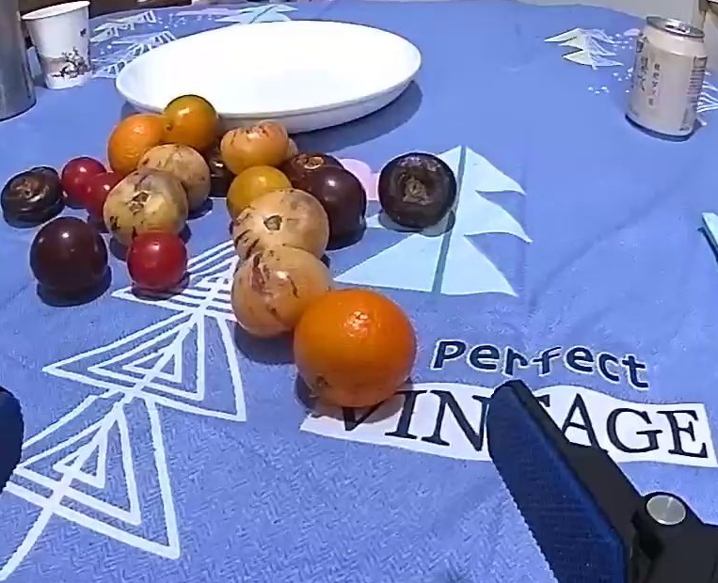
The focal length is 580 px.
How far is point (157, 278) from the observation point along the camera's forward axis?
0.268m

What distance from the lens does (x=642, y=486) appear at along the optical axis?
0.611 feet

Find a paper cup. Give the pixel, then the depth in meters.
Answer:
(61, 43), 0.487 meters

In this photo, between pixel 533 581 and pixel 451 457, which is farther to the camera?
pixel 451 457

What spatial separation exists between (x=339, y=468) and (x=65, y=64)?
51.2 cm

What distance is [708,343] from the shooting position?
0.810 ft

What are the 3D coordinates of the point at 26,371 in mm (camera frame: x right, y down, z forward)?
(-144, 39, 224)

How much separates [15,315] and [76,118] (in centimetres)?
27.2

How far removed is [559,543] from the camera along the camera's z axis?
8.7cm

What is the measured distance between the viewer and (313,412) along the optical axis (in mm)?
222

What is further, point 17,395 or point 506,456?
point 17,395

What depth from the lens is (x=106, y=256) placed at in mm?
272

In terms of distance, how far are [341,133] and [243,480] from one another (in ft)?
0.945

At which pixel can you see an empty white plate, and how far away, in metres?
[268, 76], 0.497 metres

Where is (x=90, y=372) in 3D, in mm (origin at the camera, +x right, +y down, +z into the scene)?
(-113, 37, 228)

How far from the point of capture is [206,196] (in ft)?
1.089

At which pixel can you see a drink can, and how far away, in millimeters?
(668, 76), 396 millimeters

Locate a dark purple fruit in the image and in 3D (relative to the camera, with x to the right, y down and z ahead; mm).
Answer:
(68, 255), at (-139, -15, 253)

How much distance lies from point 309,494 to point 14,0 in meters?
0.508

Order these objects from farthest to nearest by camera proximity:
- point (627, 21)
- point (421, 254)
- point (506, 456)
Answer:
point (627, 21) > point (421, 254) > point (506, 456)

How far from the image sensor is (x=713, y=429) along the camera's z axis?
8.19 inches
